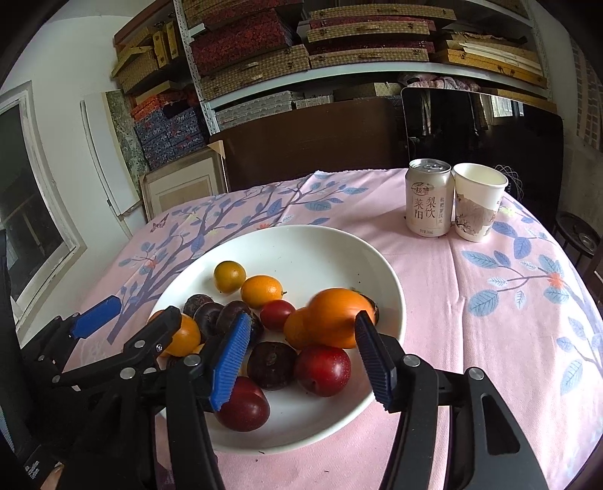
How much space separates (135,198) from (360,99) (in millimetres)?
1401

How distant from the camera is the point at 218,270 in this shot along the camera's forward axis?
243 millimetres

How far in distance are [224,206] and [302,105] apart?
0.754 metres

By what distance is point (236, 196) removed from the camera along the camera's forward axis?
49.7cm

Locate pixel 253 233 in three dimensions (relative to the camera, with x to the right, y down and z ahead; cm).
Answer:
(-6.4, -3.0, 29.6)

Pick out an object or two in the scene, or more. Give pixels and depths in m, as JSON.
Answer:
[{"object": "pale drink can", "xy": [430, 204], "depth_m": 0.237}, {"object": "blurred orange", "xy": [339, 317], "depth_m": 0.132}, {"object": "white paper cup", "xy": [477, 207], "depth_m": 0.204}, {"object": "dark chestnut", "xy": [272, 366], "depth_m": 0.155}, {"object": "red plum", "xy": [322, 371], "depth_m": 0.133}]

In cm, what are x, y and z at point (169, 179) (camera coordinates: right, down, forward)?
(-75.6, -43.6, 110.5)

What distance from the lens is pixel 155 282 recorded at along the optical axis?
32.1cm

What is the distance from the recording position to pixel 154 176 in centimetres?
111.5

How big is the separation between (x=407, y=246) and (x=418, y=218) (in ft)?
0.123

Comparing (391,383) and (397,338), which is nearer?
(391,383)

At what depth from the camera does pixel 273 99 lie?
0.899 meters

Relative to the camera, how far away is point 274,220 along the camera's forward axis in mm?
378

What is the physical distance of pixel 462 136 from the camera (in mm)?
696

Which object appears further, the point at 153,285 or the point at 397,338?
the point at 153,285

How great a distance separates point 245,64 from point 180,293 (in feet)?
3.384

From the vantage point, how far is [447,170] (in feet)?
0.703

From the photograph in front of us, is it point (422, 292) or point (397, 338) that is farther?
point (422, 292)
